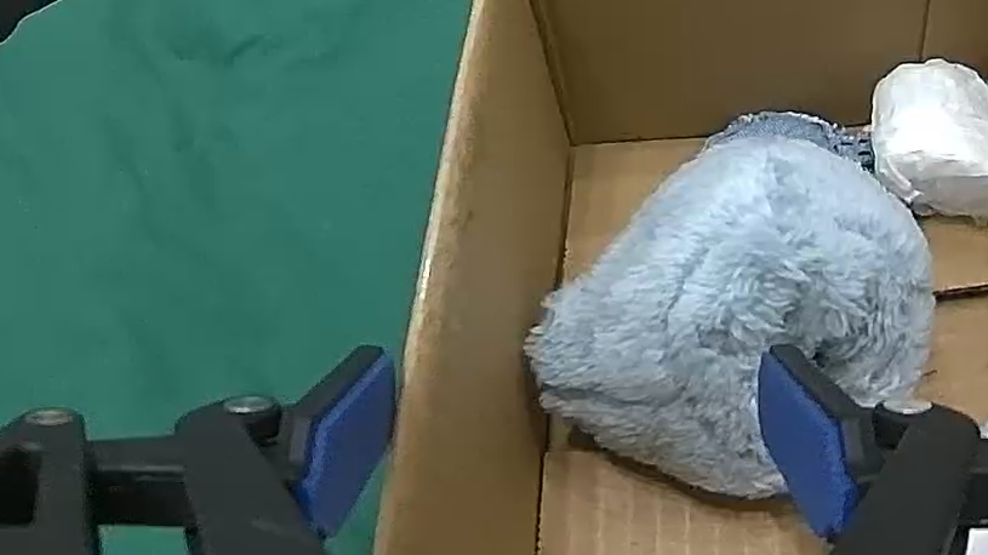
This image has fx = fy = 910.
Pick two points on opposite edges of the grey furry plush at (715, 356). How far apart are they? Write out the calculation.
Real size ~ 8.5 cm
Endpoints: (619, 454), (881, 188)
Size in the image = sqrt((881 - 619)**2 + (454 - 188)**2) = 373 px
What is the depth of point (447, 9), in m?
0.39
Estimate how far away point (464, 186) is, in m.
0.19
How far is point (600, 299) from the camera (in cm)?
19.7
